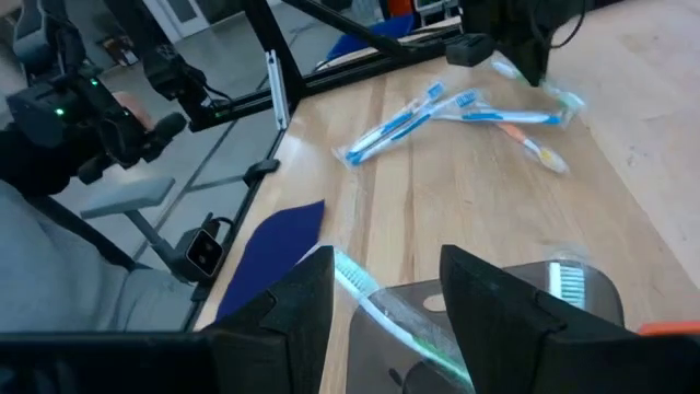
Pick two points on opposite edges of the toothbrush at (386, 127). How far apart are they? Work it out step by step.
Real size ≈ 18.1 cm
Edge pixels: (346, 157), (444, 85)
Size in the image = √((444 - 346)² + (157 - 85)²) = 122 px
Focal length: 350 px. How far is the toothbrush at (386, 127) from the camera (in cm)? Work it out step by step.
Depth = focal length · real size / size in the image = 350 · 18.1 / 122 = 51.9 cm
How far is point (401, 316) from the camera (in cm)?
20.2
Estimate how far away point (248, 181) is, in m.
0.549
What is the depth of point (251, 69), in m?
3.843
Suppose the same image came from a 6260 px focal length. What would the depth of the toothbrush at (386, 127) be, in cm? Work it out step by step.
Depth = focal length · real size / size in the image = 6260 · 18.1 / 122 = 928.7 cm
